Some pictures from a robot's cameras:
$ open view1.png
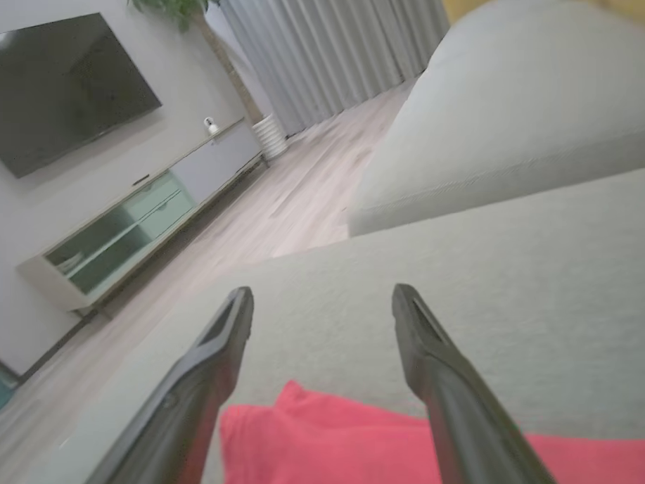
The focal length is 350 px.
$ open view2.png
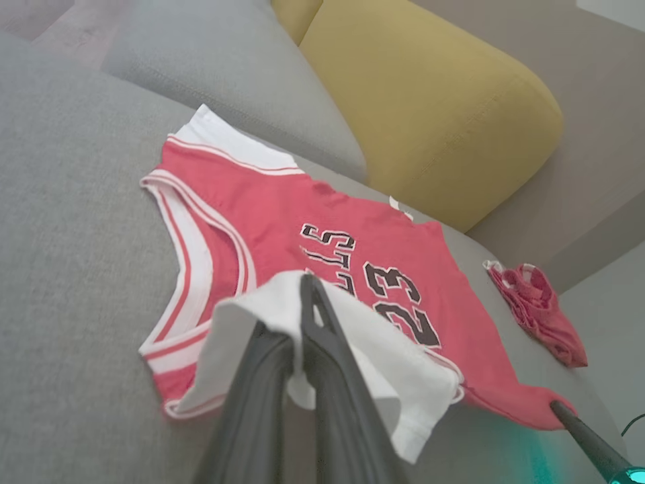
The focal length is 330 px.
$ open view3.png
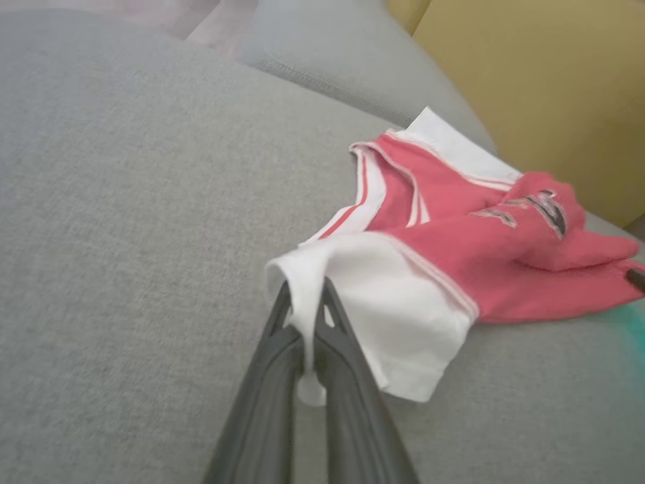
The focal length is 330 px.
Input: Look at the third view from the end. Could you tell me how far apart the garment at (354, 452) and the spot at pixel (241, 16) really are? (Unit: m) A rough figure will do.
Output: roughly 4.4m
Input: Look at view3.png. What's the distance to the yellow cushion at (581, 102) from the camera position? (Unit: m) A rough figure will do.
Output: roughly 0.6m
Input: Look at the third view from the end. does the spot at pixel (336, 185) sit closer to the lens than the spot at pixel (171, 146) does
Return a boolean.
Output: true
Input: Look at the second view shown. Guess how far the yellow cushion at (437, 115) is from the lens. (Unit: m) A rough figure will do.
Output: roughly 0.7m
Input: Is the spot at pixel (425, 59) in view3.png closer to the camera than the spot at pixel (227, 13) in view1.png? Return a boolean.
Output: true
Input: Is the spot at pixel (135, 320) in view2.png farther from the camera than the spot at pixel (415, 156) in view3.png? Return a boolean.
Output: false
